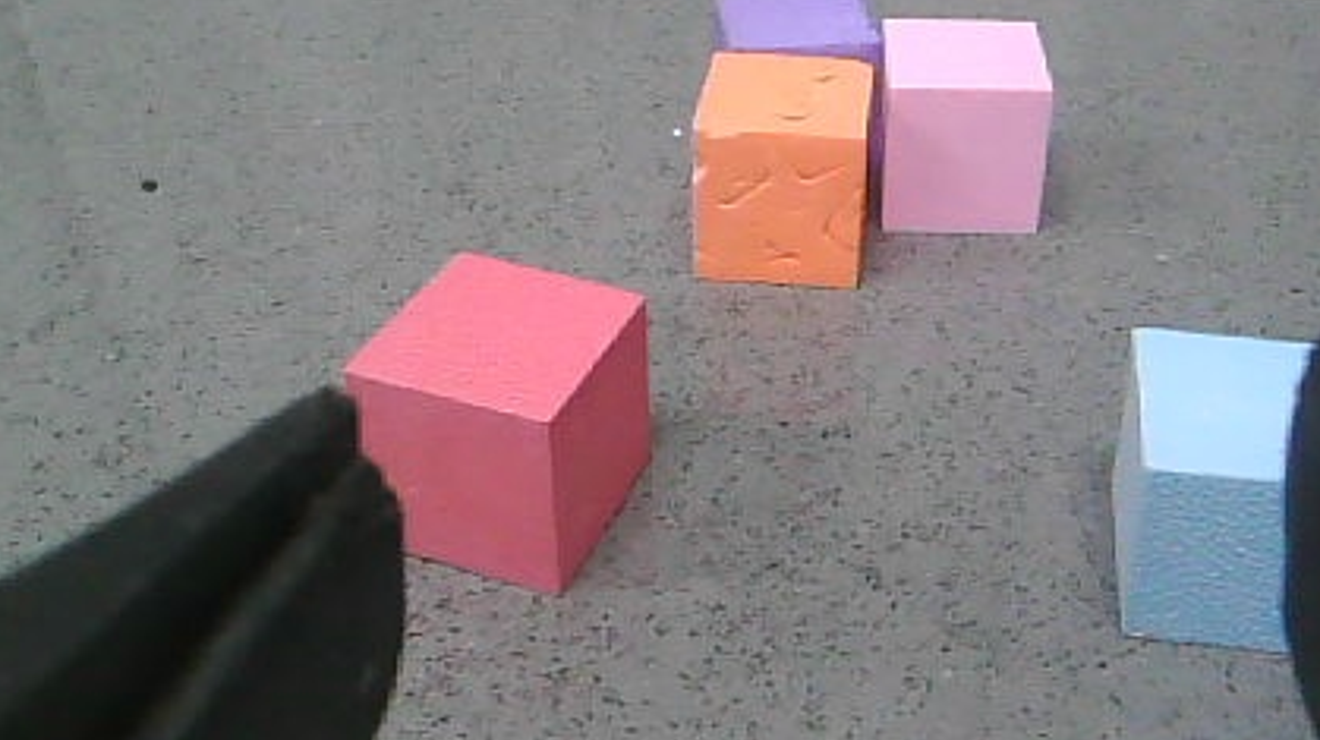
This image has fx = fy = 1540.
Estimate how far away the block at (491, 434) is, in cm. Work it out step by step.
Actual span ≈ 8.3 cm
Edge pixels: (458, 566), (533, 269)
Apparent span = √((533 − 458)² + (566 − 269)²) = 306 px
Distance = focal length × actual span / apparent span = 1540 × 8.3 / 306 = 41.8 cm
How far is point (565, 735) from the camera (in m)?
0.38
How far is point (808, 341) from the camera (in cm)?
52.4
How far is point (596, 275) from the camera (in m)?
0.56
